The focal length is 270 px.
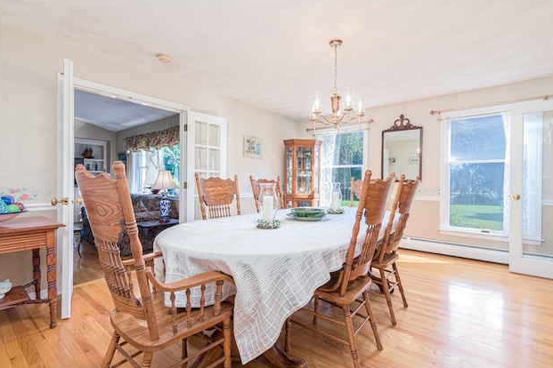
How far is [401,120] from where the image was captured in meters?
4.33

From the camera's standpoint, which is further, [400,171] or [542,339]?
[400,171]

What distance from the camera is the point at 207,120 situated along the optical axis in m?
3.79

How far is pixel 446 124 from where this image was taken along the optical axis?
13.1ft

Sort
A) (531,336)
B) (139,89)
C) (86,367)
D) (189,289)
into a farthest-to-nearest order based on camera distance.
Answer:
1. (139,89)
2. (531,336)
3. (86,367)
4. (189,289)

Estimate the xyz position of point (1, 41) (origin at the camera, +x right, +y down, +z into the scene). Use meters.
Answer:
(-2.23, -1.16, 2.25)

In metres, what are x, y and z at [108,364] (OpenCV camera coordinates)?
(-0.76, 0.82, 1.26)

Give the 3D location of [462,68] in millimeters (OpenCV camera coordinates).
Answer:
(2053, -1283, 3012)

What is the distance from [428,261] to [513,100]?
2344 mm

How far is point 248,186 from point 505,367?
373 cm

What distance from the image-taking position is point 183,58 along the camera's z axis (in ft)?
9.34

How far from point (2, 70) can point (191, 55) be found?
152 cm

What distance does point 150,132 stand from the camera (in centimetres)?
593

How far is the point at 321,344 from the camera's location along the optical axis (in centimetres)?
184

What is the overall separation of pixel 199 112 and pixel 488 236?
4.26 meters

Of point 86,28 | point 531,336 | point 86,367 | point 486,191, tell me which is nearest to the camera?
point 86,367

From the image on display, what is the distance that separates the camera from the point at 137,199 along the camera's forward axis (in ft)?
16.6

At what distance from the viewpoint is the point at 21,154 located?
2.35 meters

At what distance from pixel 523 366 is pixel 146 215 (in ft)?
14.8

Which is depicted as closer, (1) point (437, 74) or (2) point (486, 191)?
(1) point (437, 74)

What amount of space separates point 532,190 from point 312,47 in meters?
3.18

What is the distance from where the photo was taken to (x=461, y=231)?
3.85 m
